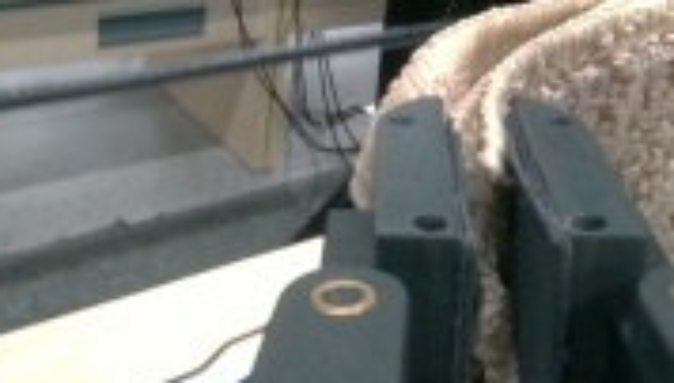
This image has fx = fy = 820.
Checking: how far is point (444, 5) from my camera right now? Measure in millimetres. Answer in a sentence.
The distance between the camera and point (444, 5) comes out to 1437 millimeters.

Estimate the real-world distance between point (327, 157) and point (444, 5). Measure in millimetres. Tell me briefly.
Straight-line distance, point (327, 157) to point (444, 5): 575 millimeters.

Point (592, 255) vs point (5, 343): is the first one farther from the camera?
no

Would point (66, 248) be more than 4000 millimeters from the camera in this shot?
no

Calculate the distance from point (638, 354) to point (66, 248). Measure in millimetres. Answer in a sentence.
The distance of point (638, 354) from point (66, 248) is about 1561 millimeters.

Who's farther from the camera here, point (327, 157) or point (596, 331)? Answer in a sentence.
Of the two, point (327, 157) and point (596, 331), the farther is point (327, 157).

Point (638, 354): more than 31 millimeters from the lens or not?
yes

